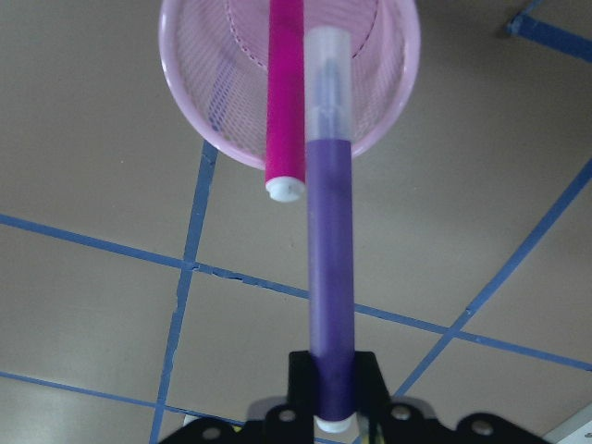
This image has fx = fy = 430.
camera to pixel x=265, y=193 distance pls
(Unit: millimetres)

300 mm.

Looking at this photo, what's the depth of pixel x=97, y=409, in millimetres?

503 mm.

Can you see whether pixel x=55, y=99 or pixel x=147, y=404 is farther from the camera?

Pixel x=147, y=404.

